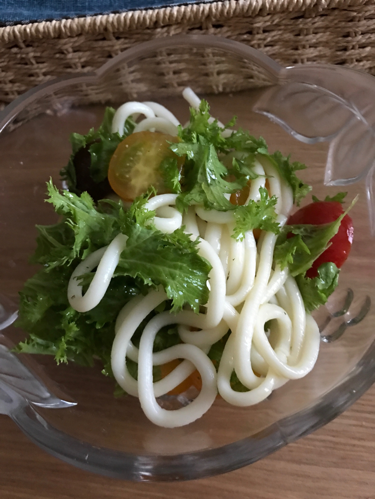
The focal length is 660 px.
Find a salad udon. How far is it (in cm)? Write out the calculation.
Position in the image: (183, 262)
Opposite edges: (46, 200), (316, 307)
Apparent size = √((316 − 46)² + (307 − 200)²) = 290 px
Actual size ≈ 10.8 cm
Distance = focal length × actual size / apparent size = 660 × 10.8 / 290 = 24.6 cm
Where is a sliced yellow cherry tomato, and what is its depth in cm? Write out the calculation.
Position in the image: (141, 164)
Opposite edges: (115, 191), (168, 135)
Apparent size = √((168 − 115)² + (191 − 135)²) = 77 px
Actual size ≈ 3.0 cm
Distance = focal length × actual size / apparent size = 660 × 3.0 / 77 = 25.7 cm
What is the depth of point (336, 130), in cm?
28.0
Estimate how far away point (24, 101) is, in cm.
28.4
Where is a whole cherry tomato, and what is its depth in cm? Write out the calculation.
Position in the image: (337, 240)
Opposite edges: (316, 202), (339, 267)
Apparent size = √((339 − 316)² + (267 − 202)²) = 69 px
Actual size ≈ 2.7 cm
Distance = focal length × actual size / apparent size = 660 × 2.7 / 69 = 25.8 cm
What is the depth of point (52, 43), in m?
0.285
